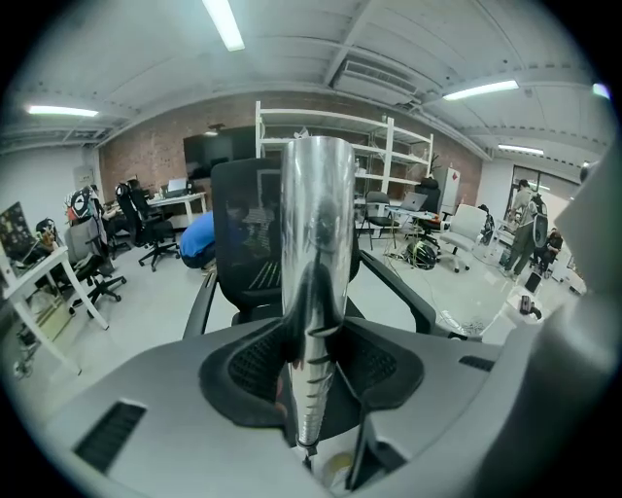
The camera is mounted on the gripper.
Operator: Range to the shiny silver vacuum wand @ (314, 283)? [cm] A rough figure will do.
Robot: 7 cm
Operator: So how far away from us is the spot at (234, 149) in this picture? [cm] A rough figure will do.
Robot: 195 cm
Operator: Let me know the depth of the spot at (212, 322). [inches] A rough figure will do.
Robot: 40 in
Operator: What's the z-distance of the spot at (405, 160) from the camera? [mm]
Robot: 2567 mm
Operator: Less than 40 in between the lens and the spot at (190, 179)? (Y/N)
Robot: N
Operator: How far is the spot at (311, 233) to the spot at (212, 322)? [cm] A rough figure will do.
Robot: 139 cm
